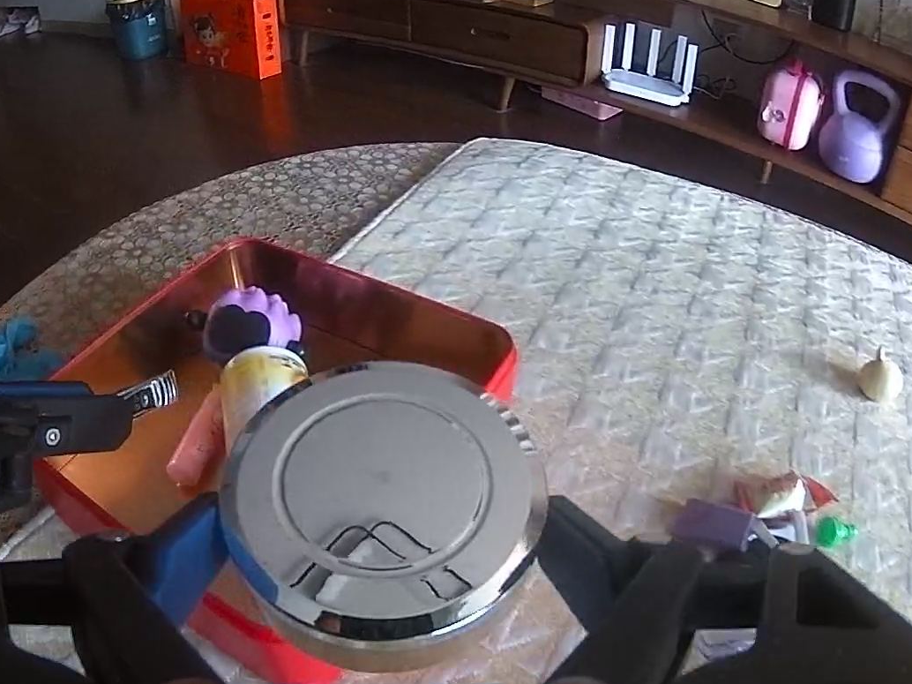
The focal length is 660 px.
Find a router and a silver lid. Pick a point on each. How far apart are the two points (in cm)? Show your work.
Router: pixel (628, 82), depth ~ 160.9 cm
Silver lid: pixel (383, 500), depth ~ 11.2 cm
Difference in the image plane ~ 101.0 cm
Depth difference = 160.9 - 11.2 = 149.7 cm
Total distance = sqrt(difference in the image plane**2 + depth difference**2) = sqrt(101.0**2 + 149.7**2) = 180.6 cm
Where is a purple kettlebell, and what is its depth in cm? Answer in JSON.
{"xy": [848, 142], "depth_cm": 121.2}
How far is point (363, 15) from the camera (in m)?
1.932
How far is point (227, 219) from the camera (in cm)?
52.8
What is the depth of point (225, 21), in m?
2.135
